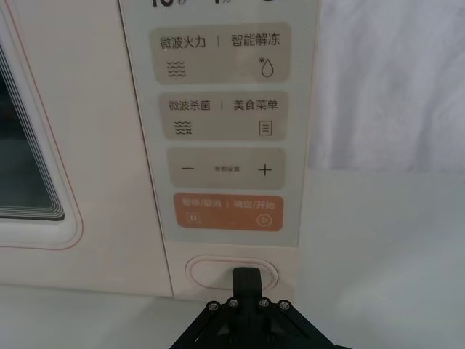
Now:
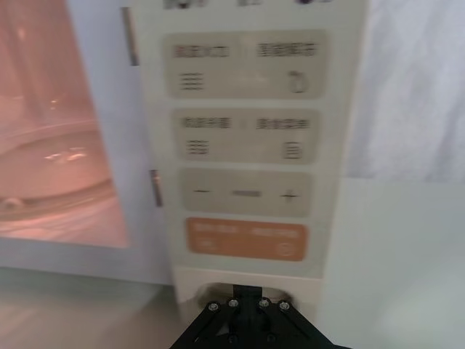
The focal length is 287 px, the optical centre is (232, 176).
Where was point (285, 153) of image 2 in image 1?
[259, 130]
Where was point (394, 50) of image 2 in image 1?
[371, 49]
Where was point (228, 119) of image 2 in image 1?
[208, 102]
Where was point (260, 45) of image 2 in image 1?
[234, 36]
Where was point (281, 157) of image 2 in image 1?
[256, 134]
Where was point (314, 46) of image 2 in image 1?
[278, 36]
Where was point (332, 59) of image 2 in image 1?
[294, 47]
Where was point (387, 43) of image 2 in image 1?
[365, 42]
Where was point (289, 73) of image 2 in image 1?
[259, 60]
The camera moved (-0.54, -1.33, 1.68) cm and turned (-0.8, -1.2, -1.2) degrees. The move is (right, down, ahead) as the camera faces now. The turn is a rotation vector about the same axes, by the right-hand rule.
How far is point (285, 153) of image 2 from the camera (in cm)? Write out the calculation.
Same point in image 1: (259, 130)
Lens distortion: small
Corrected for the turn = (259, 130) rotated by (0.8, 1.2, 1.2) degrees = (266, 126)
Shift in y = 126 - 153 = -27 px
Pixels from centre = 126 - 176 = -50 px
Depth = (focal length * move down - pixels from centre * move ahead) / shift = (287 * (-1.33) - (-50) * 1.68) / (-27) = (-381.71 - (-84)) / (-27) = -297.71 / (-27) = 11.0 cm
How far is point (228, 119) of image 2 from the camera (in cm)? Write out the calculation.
Same point in image 1: (208, 102)
Lens distortion: small
Corrected for the turn = (208, 102) rotated by (0.8, 1.2, 1.2) degrees = (216, 97)
Shift in y = 97 - 119 = -22 px
Pixels from centre = 97 - 176 = -79 px
Depth = (focal length * move down - pixels from centre * move ahead) / shift = (287 * (-1.33) - (-79) * 1.68) / (-22) = (-381.71 - (-132.72)) / (-22) = -248.99 / (-22) = 11.3 cm
